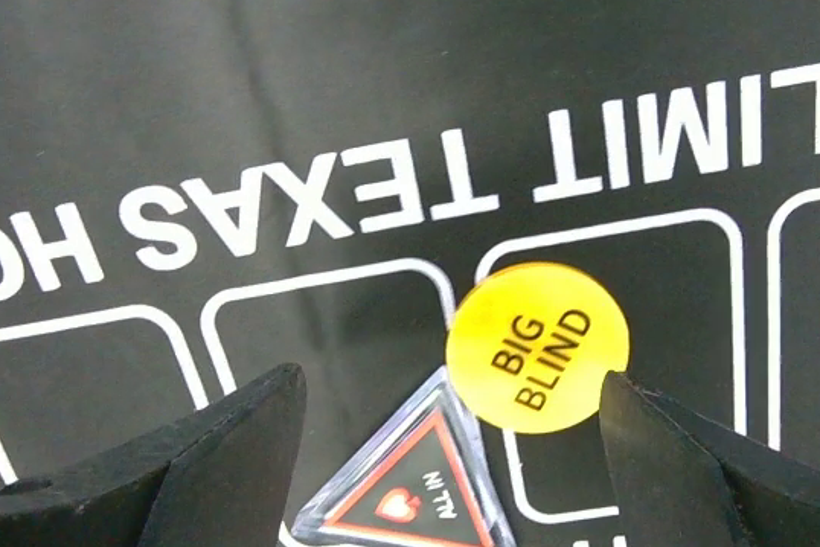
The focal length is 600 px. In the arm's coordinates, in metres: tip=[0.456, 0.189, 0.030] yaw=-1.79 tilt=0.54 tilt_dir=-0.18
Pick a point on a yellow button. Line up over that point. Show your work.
Yellow button: pixel (537, 337)
Where the gripper would land: (454, 353)
Offset right in the image: about 0.022 m
Offset up in the image: about 0.005 m
Image right, in the arm's axes = (cos(yaw), sin(yaw)) = (cos(-1.79), sin(-1.79)) = (-0.217, -0.976)
Image up, in the arm's axes = (-sin(yaw), cos(yaw)) = (0.976, -0.217)
Move = offset right * image right + offset up * image up = 0.022 * (-0.217, -0.976) + 0.005 * (0.976, -0.217) = (0.000, -0.023) m
New position = tip + move = (0.456, 0.189) + (0.000, -0.023) = (0.456, 0.166) m
Distance to move = sqrt(0.000^2 + (-0.023)^2) = 0.023 m
Lined up before the move (within 0.02 m)? 0.023 >= 0.02, so no
